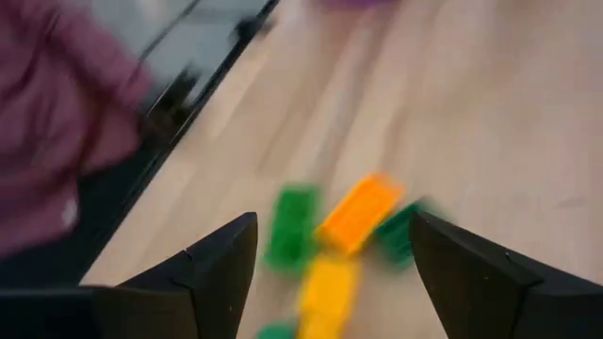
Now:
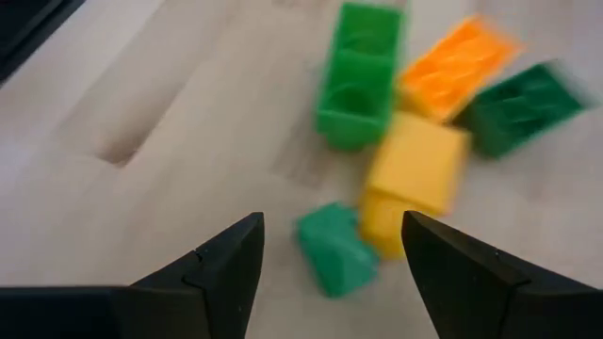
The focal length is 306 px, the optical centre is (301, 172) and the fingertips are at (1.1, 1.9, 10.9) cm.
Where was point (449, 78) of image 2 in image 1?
[352, 223]
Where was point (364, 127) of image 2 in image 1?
[294, 268]
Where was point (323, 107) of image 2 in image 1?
[270, 257]
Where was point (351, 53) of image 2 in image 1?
[288, 217]
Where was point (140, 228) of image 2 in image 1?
out of view
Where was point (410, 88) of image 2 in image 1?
[327, 233]
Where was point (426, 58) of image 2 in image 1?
[337, 211]
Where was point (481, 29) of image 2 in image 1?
[375, 184]
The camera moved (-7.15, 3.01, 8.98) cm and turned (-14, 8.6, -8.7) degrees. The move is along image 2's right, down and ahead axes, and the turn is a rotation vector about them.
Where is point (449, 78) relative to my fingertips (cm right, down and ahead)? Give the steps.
Same point in image 1: (352, 223)
Lens distortion: small
Corrected for the turn = (352, 223) rotated by (14, -8.6, 8.7) degrees = (303, 151)
Disparity in x = 303 - 449 = -146 px
Pixels from centre = 303 - 301 = 2 px
Depth = (focal length × move right - pixels from centre × move ahead) / disparity = (306 × (-7.15) - 2 × 8.98) / (-146) = (-2187.9 - 17.96) / (-146) = -2205.86 / (-146) = 15.1 cm
Right of the camera = (x - centre x) × depth / focal length = (449 - 301) × 15.1 / 306 = 7.3 cm
Down from the camera = (y - centre y) × depth / focal length = (78 - 172) × 15.1 / 306 = -4.6 cm
Offset = (right, down, depth) - fingertips = (7.3, -4.6, 15.1) - (1.1, 1.9, 10.9) = (6.2, -6.5, 4.2) cm
Between the fingers? no
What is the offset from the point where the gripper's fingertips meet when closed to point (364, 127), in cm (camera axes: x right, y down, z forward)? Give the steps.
Same point in image 1: (294, 268)
Lens distortion: small
Corrected for the turn = (294, 268) rotated by (14, -8.6, 8.7) degrees = (240, 186)
Disparity in x = 240 - 364 = -124 px
Pixels from centre = 240 - 301 = -61 px
Depth = (focal length × move right - pixels from centre × move ahead) / disparity = (306 × (-7.15) - (-61) × 8.98) / (-124) = (-2187.9 - (-547.78)) / (-124) = -1640.12 / (-124) = 13.2 cm
Right of the camera = (x - centre x) × depth / focal length = (364 - 301) × 13.2 / 306 = 2.7 cm
Down from the camera = (y - centre y) × depth / focal length = (127 - 172) × 13.2 / 306 = -1.9 cm
Offset = (right, down, depth) - fingertips = (2.7, -1.9, 13.2) - (1.1, 1.9, 10.9) = (1.6, -3.8, 2.3) cm
Between the fingers? no
